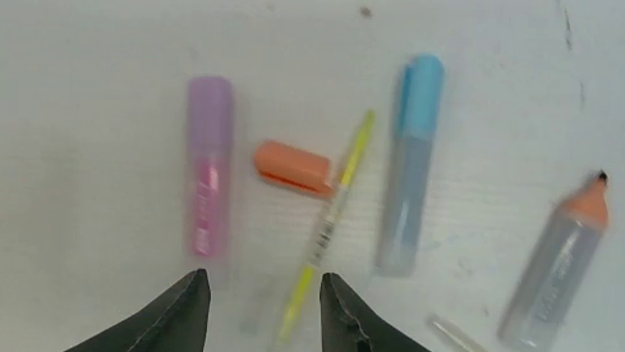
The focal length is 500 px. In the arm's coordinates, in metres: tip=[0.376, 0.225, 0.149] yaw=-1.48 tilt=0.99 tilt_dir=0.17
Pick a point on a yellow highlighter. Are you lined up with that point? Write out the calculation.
Yellow highlighter: pixel (332, 210)
Going straight down, the gripper lands at: (303, 283)
Error right in the picture ≈ 0.017 m
Error up in the picture ≈ 0.041 m
Picture right, in the arm's axes = (cos(yaw), sin(yaw)) = (cos(-1.48), sin(-1.48)) = (0.091, -0.996)
Picture up, in the arm's axes = (-sin(yaw), cos(yaw)) = (0.996, 0.091)
Move = error right × picture right + error up × picture up = 0.017 × (0.091, -0.996) + 0.041 × (0.996, 0.091) = (0.042, -0.013) m
Target = tip + move = (0.376, 0.225) + (0.042, -0.013) = (0.418, 0.212) m
Distance to move = √(0.042² + (-0.013)²) = 0.044 m
Lined up (within 0.02 m)? 0.044 ≥ 0.02, so no
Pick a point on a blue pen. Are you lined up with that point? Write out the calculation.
Blue pen: pixel (421, 88)
Going straight down, the gripper lands at: (303, 283)
Error right in the picture ≈ 0.064 m
Error up in the picture ≈ 0.102 m
Picture right, in the arm's axes = (cos(yaw), sin(yaw)) = (cos(-1.48), sin(-1.48)) = (0.091, -0.996)
Picture up, in the arm's axes = (-sin(yaw), cos(yaw)) = (0.996, 0.091)
Move = error right × picture right + error up × picture up = 0.064 × (0.091, -0.996) + 0.102 × (0.996, 0.091) = (0.107, -0.054) m
Target = tip + move = (0.376, 0.225) + (0.107, -0.054) = (0.483, 0.171) m
Distance to move = √(0.107² + (-0.054)²) = 0.120 m
Lined up (within 0.02 m)? 0.120 ≥ 0.02, so no
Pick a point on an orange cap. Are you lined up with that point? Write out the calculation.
Orange cap: pixel (285, 165)
Going straight down, the gripper lands at: (303, 283)
Error right in the picture ≈ -0.007 m
Error up in the picture ≈ 0.062 m
Picture right, in the arm's axes = (cos(yaw), sin(yaw)) = (cos(-1.48), sin(-1.48)) = (0.091, -0.996)
Picture up, in the arm's axes = (-sin(yaw), cos(yaw)) = (0.996, 0.091)
Move = error right × picture right + error up × picture up = -0.007 × (0.091, -0.996) + 0.062 × (0.996, 0.091) = (0.061, 0.013) m
Target = tip + move = (0.376, 0.225) + (0.061, 0.013) = (0.437, 0.238) m
Distance to move = √(0.061² + 0.013²) = 0.062 m
Lined up (within 0.02 m)? 0.062 ≥ 0.02, so no
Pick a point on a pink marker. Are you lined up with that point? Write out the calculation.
Pink marker: pixel (208, 94)
Going straight down, the gripper lands at: (303, 283)
Error right in the picture ≈ -0.050 m
Error up in the picture ≈ 0.104 m
Picture right, in the arm's axes = (cos(yaw), sin(yaw)) = (cos(-1.48), sin(-1.48)) = (0.091, -0.996)
Picture up, in the arm's axes = (-sin(yaw), cos(yaw)) = (0.996, 0.091)
Move = error right × picture right + error up × picture up = -0.050 × (0.091, -0.996) + 0.104 × (0.996, 0.091) = (0.099, 0.059) m
Target = tip + move = (0.376, 0.225) + (0.099, 0.059) = (0.475, 0.284) m
Distance to move = √(0.099² + 0.059²) = 0.115 m
Lined up (within 0.02 m)? 0.115 ≥ 0.02, so no
